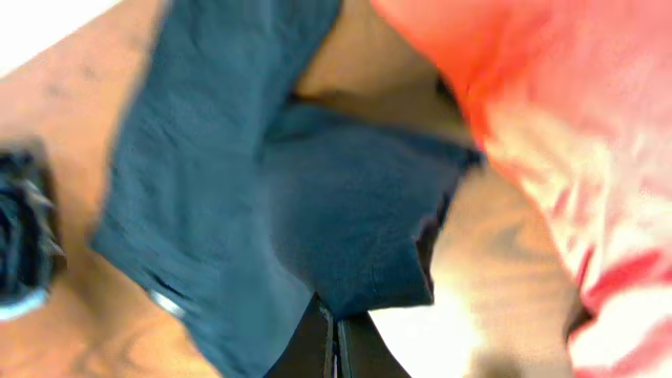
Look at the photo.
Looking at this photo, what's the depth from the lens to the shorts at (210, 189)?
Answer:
About 0.461 m.
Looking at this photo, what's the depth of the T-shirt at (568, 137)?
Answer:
About 0.325 m.
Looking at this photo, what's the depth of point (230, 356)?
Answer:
About 0.438 m.
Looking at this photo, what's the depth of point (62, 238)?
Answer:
About 0.557 m.
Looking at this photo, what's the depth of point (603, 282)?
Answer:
About 0.305 m.
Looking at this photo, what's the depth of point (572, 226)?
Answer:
About 0.315 m.
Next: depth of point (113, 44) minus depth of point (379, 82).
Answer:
0.150 m, approximately.
